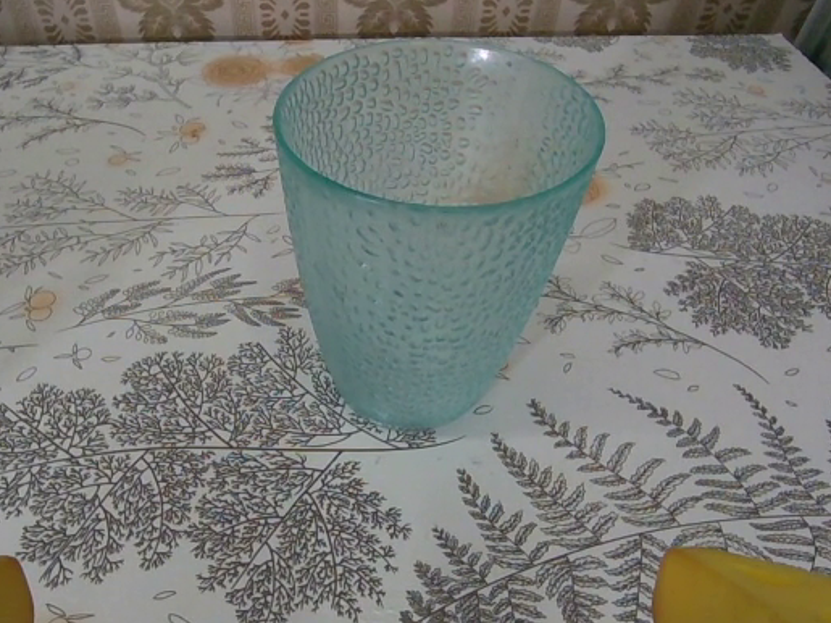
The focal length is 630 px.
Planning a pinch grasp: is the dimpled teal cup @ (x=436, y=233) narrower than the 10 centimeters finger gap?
Yes.
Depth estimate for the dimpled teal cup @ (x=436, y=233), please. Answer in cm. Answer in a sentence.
The camera is separated from the dimpled teal cup @ (x=436, y=233) by 12.7 centimeters.
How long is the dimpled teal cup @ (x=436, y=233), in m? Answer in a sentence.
Lengthwise, the dimpled teal cup @ (x=436, y=233) comes in at around 0.105 meters.
